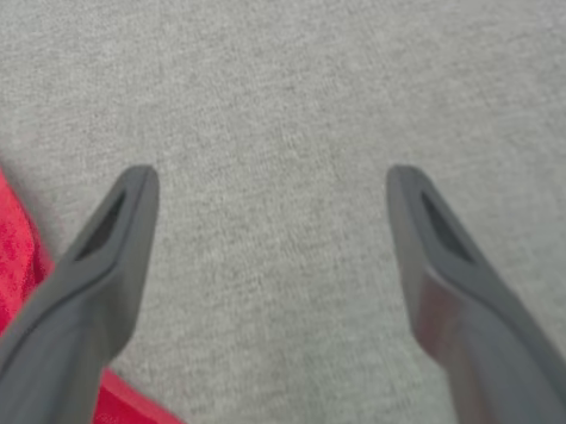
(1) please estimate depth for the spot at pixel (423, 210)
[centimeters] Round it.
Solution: 10cm
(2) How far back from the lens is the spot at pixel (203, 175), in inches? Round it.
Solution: 8in
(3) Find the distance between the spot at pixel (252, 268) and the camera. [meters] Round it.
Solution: 0.17m
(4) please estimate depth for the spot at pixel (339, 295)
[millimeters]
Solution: 165mm
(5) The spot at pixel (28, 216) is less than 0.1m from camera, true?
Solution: No
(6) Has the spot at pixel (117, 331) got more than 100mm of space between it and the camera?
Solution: No
